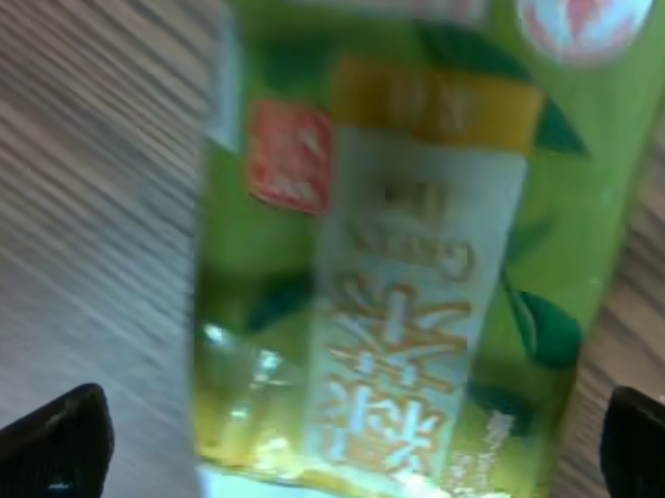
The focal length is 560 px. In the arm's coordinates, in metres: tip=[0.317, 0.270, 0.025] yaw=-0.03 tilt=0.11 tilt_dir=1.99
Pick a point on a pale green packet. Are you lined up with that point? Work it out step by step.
Pale green packet: pixel (451, 48)
Spot straight below the gripper: (351, 417)
Gap right in the picture ≈ 0.013 m
Gap up in the picture ≈ 0.061 m
Picture right, in the arm's axes = (cos(yaw), sin(yaw)) = (cos(-0.03), sin(-0.03)) = (1.000, -0.030)
Picture up, in the arm's axes = (-sin(yaw), cos(yaw)) = (0.030, 1.000)
Move = gap right × picture right + gap up × picture up = 0.013 × (1.000, -0.030) + 0.061 × (0.030, 1.000) = (0.015, 0.061) m
Target = tip + move = (0.317, 0.270) + (0.015, 0.061) = (0.332, 0.331) m
Distance to move = √(0.015² + 0.061²) = 0.063 m
Lined up (within 0.02 m)? 0.063 ≥ 0.02, so no
